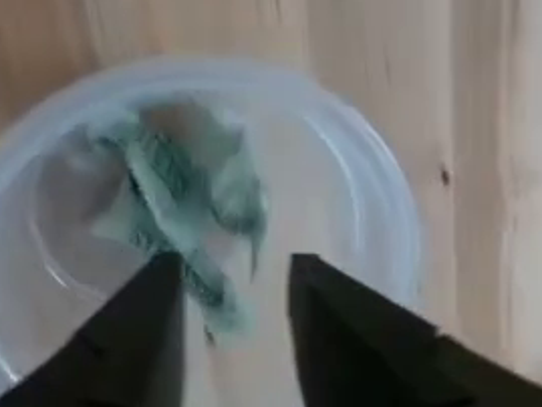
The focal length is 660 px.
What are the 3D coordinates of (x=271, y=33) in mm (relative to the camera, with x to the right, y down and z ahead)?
(0, -47, 180)

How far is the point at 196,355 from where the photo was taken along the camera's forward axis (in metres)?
0.213

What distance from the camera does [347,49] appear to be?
19.0cm

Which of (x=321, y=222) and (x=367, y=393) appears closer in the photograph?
(x=367, y=393)

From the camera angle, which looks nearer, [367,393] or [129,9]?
[367,393]

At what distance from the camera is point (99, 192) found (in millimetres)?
174

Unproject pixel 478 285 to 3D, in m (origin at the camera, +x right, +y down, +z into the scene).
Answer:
(0.072, 0.028, 0.244)

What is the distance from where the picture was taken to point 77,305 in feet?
0.629

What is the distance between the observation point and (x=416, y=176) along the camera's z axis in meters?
0.216

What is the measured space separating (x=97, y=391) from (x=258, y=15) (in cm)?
13.5

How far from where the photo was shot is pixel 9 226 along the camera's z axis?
17.5 cm

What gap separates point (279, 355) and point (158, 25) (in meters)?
0.118

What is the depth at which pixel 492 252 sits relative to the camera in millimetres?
240

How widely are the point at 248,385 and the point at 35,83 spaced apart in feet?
0.410

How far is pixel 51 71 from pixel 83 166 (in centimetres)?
2.6

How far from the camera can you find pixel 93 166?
0.557 feet

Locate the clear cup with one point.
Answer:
(373, 232)

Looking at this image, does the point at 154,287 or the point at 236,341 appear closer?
the point at 154,287
